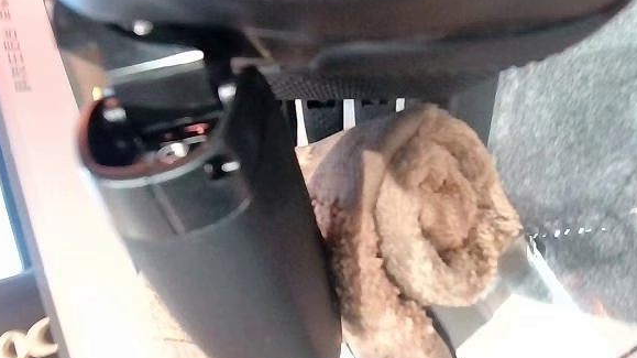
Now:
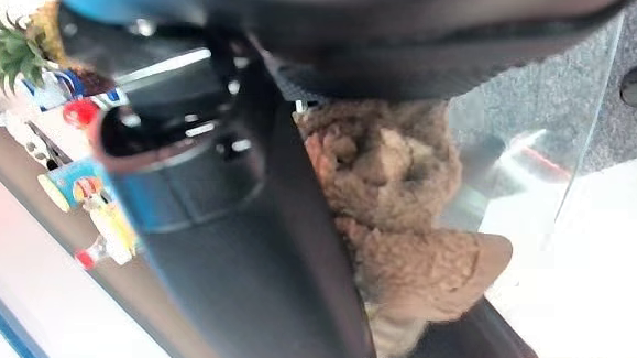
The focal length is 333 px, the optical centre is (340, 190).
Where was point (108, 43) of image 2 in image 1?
on the gripper
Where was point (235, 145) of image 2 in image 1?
moved
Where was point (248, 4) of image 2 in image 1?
on the gripper
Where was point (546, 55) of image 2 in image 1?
on the gripper
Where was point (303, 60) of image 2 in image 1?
on the gripper
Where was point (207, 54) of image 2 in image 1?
moved
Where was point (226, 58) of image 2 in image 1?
on the gripper
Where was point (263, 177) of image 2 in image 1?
on the gripper
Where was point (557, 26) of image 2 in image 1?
on the gripper
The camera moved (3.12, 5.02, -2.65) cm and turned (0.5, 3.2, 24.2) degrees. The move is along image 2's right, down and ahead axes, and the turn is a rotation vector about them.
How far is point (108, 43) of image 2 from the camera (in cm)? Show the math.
In image 1: it moves with the camera, so can't triangulate
Estimated depth: about 5.3 cm
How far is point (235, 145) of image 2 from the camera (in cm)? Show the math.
In image 1: it moved, so can't triangulate
Estimated depth: about 6.0 cm
